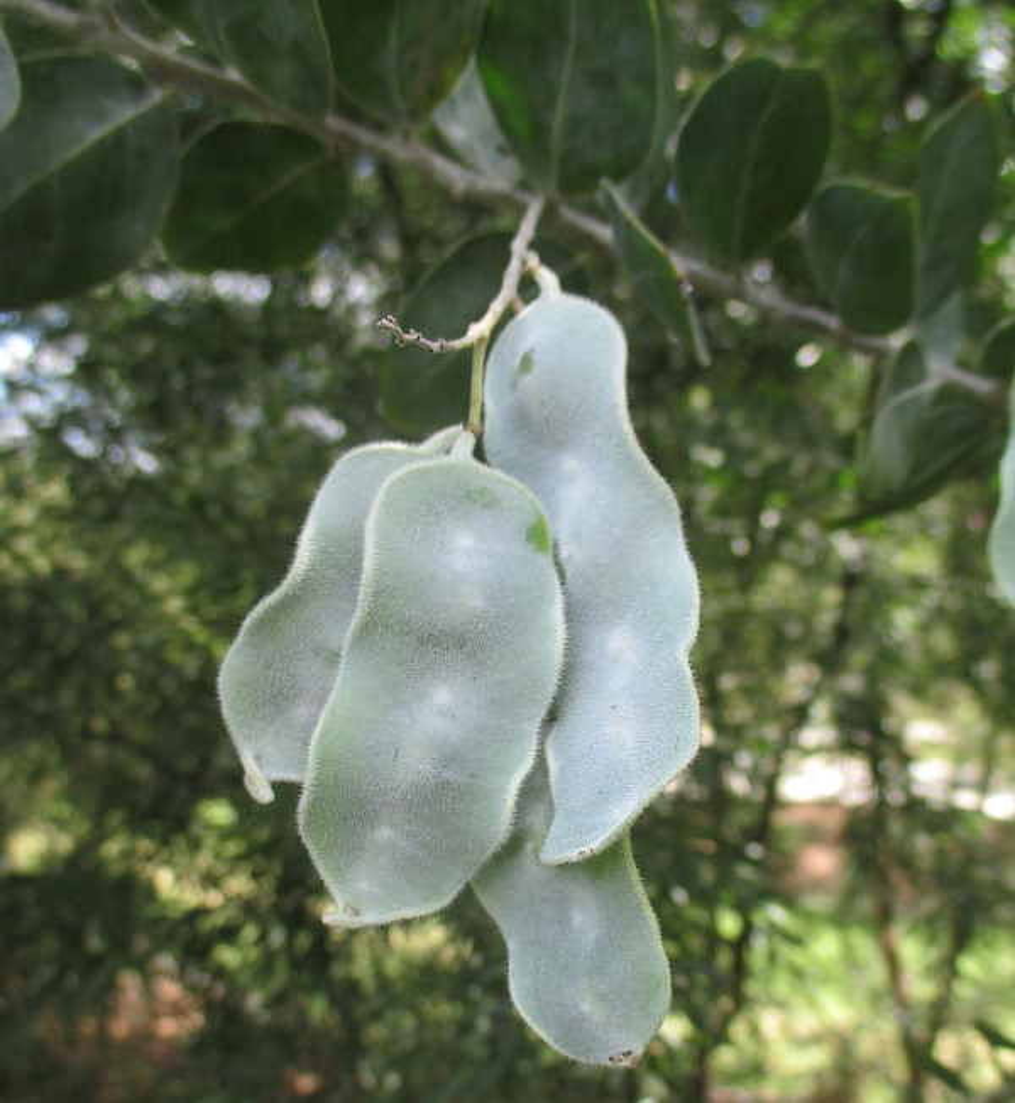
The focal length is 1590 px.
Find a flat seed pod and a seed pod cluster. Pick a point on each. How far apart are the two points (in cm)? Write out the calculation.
Flat seed pod: at (601, 567), depth ≈ 21.5 cm
Seed pod cluster: at (491, 682), depth ≈ 20.7 cm
Difference across the image ≈ 2.1 cm
Depth difference = 21.5 − 20.7 = 0.8 cm
Straight-line distance = √(difference across the image² + depth difference²) = √(2.1² + 0.8²) = 2.2 cm
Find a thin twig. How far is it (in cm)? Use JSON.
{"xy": [493, 308], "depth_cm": 22.7}
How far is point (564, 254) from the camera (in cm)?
30.6
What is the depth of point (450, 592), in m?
0.209
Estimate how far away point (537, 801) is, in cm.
21.2
